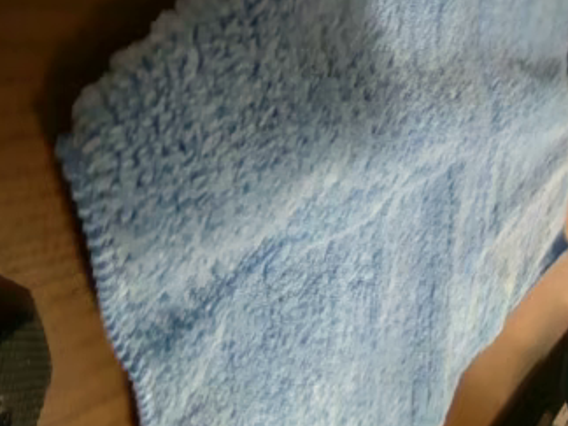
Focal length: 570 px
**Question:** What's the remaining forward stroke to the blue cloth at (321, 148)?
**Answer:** 5.1 centimeters more.

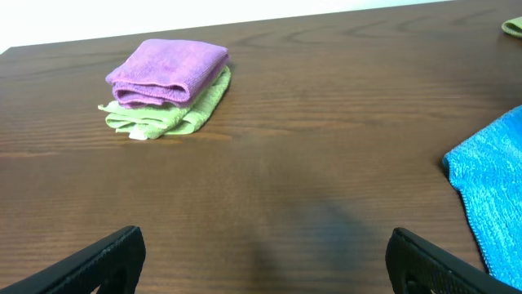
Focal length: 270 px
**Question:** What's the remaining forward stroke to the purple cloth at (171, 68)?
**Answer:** 25.0 centimeters more.

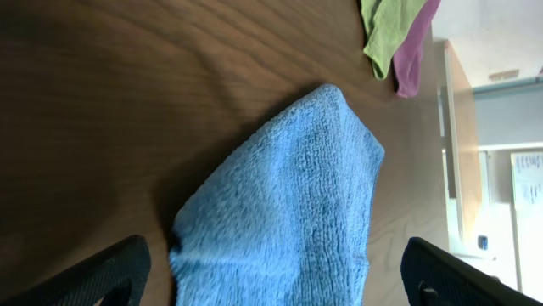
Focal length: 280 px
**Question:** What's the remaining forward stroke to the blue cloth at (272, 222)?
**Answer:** 6.2 centimeters more.

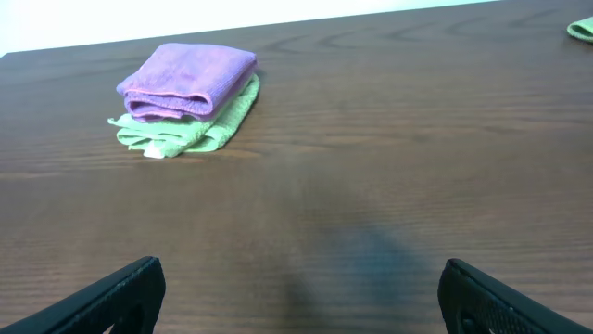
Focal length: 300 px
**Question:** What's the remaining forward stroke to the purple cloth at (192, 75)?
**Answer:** 25.0 centimeters more.

